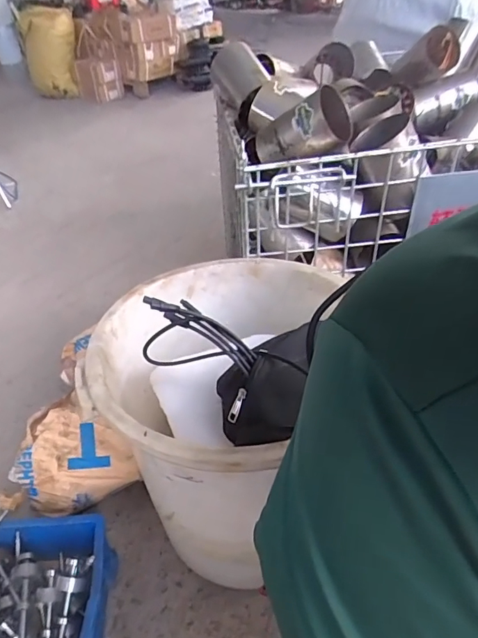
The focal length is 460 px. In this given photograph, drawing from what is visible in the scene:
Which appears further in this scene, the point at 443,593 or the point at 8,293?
the point at 8,293

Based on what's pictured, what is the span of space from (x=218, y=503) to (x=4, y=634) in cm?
41.9

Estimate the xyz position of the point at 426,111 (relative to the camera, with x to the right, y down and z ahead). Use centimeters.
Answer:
(39.0, -43.0, 107.7)

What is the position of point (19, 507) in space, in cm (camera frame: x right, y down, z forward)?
(-45.4, 39.1, 86.7)

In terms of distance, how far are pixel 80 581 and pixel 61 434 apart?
27.8cm

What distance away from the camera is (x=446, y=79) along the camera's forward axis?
3.552 feet

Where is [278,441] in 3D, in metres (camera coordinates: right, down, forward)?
(0.041, 0.135, 0.491)

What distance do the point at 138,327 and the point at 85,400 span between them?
186mm

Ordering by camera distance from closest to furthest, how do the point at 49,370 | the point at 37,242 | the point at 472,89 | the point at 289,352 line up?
the point at 289,352
the point at 472,89
the point at 49,370
the point at 37,242

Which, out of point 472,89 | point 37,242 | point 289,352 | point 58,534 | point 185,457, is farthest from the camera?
point 37,242

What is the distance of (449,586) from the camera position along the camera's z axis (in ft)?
0.52

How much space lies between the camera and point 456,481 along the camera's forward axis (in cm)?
14.8

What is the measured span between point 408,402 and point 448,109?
1091 mm

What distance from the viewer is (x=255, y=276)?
796 millimetres

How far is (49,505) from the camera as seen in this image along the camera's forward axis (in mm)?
840

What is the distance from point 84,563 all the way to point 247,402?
1.452 feet

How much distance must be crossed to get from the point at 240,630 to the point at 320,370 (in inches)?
29.49

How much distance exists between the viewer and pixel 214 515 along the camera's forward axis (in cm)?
59.4

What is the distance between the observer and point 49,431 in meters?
0.85

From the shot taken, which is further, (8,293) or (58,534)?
(8,293)

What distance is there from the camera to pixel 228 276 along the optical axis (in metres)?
0.80

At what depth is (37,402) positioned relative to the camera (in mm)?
1176

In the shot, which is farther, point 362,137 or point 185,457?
point 362,137
